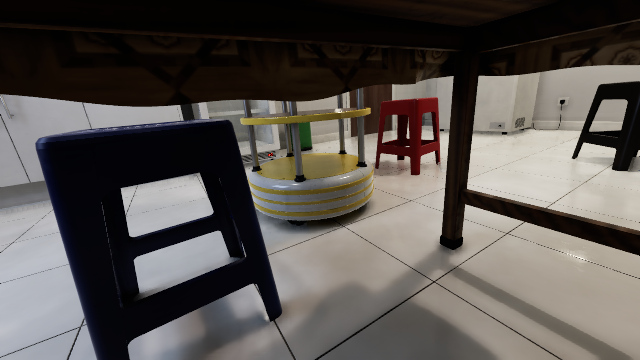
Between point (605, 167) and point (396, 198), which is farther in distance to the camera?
point (605, 167)

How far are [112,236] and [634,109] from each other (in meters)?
2.31

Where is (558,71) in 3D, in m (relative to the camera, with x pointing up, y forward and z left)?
(1.151, 2.610, -2.530)

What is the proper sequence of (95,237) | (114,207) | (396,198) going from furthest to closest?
1. (396,198)
2. (114,207)
3. (95,237)

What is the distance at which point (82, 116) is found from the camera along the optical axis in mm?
1560

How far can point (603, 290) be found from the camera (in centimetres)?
58.4

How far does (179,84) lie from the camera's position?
372 mm

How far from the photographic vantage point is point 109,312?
0.40m

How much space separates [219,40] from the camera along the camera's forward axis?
394 mm

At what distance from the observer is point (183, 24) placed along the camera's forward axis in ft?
1.05

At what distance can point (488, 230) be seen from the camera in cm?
87.3

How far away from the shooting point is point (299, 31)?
1.307 feet

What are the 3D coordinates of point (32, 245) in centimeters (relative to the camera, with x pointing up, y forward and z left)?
(-27.6, 103.5, 120.9)

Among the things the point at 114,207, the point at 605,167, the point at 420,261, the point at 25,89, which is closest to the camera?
the point at 25,89

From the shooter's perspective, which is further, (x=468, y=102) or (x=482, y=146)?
(x=482, y=146)

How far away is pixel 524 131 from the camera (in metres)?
2.80

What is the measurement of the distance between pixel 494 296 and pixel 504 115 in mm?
2684

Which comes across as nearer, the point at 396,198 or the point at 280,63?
the point at 280,63

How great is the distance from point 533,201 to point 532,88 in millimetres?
2327

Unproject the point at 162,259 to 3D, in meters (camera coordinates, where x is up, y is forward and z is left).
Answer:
(-0.277, 0.857, 0.549)

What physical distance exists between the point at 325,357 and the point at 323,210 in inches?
20.58

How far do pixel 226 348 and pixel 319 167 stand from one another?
74.9cm

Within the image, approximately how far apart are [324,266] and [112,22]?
694mm
